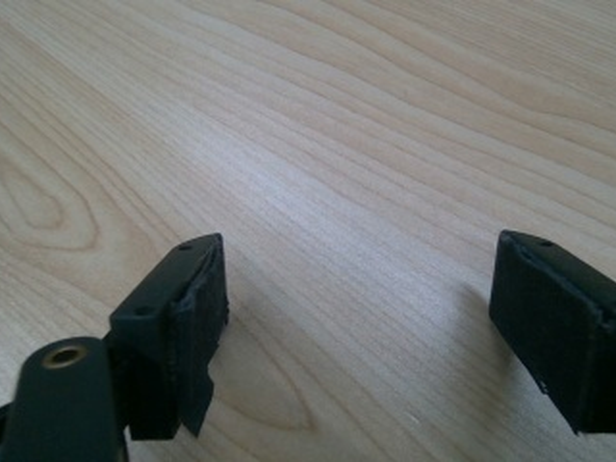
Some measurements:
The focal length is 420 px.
**Question:** Camera distance of the surface at 154,282 (mm)? Return JSON.
**Answer:** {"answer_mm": 72}

**Question:** Distance of the surface at 93,247 from the lens (mm)? Return JSON.
**Answer:** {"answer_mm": 125}

**Question:** I want the one farther from the camera, the surface at 280,409 or the surface at 474,72. Return JSON.
**Answer:** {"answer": "surface at 474,72"}

**Question:** What's the depth of the surface at 430,441 in this frame (mm)? Return JSON.
**Answer:** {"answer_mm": 97}

**Question:** What's the as-the-crow-flies distance from the surface at 129,370 to the surface at 154,282 (mm)? Return JSON.
**Answer:** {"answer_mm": 15}

**Question:** How far away does the surface at 301,133 sit from the point where this was shot (mm)? Return JSON.
**Answer:** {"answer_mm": 141}

**Question:** Next, the distance between the surface at 280,409 and the surface at 93,247. (Unit: mm) Return JSON.
**Answer:** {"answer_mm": 72}

